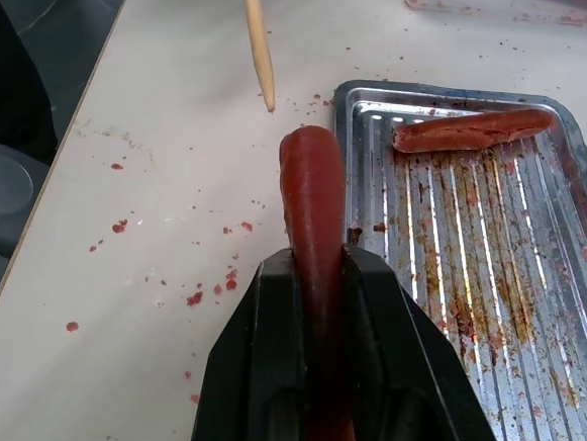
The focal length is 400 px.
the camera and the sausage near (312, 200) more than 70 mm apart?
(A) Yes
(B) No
A
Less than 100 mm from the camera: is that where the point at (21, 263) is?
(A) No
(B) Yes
A
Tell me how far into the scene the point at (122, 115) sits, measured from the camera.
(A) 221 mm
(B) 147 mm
A
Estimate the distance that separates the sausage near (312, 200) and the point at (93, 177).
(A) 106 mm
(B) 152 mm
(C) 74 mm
B
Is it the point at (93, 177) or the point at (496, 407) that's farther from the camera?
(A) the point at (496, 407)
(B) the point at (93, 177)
B
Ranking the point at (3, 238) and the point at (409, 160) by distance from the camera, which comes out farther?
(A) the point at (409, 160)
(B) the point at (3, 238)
B
